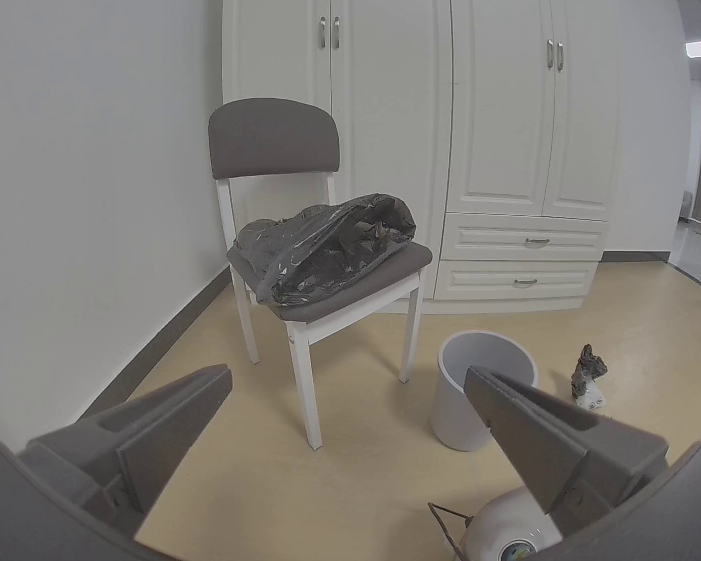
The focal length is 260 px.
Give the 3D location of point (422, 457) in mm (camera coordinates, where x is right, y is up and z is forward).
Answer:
(174, -437, 567)

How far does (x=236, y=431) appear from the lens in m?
0.62

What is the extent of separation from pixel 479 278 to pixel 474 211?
0.28m

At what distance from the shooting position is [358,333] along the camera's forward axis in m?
0.99

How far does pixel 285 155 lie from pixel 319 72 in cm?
33.9

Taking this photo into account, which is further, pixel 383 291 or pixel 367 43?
pixel 367 43

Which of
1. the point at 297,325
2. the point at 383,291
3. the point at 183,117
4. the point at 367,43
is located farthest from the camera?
the point at 183,117

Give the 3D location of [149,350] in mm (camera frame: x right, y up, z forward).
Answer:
(-693, -267, 755)

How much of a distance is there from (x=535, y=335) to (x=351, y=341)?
0.74 metres

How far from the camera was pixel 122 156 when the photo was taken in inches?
21.95

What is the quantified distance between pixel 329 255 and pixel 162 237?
72.6 centimetres

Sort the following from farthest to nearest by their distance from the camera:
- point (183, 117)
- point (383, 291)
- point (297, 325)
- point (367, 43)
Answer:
1. point (183, 117)
2. point (367, 43)
3. point (383, 291)
4. point (297, 325)

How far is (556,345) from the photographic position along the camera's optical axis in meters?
0.85

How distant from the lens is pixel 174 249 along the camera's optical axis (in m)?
0.87

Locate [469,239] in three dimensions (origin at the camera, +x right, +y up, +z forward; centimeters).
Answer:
(44.4, 14.3, 90.4)

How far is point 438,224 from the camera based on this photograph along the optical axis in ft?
2.91

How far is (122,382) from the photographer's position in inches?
24.53

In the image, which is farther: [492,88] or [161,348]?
[161,348]

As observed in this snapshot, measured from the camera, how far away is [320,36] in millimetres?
596

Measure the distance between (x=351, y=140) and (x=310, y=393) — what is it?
738mm

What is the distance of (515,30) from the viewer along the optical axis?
1.707 ft

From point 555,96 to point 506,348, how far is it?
0.87m

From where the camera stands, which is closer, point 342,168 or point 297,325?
point 297,325
